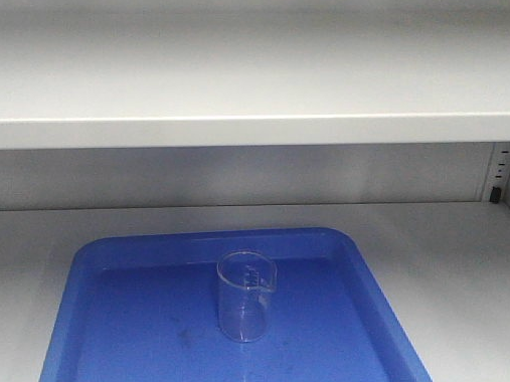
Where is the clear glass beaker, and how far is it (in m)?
(243, 304), 0.531 m
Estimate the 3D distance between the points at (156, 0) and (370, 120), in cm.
40.3
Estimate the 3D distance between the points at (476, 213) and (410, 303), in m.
0.243
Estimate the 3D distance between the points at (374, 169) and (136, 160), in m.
0.348
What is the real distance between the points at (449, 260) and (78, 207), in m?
0.509
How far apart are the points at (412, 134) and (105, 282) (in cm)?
40.3
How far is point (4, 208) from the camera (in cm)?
72.2
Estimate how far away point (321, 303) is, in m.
0.547
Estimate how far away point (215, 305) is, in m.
0.544
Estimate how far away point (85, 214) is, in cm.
70.9
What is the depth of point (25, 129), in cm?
29.0
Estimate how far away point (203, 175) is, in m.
0.724
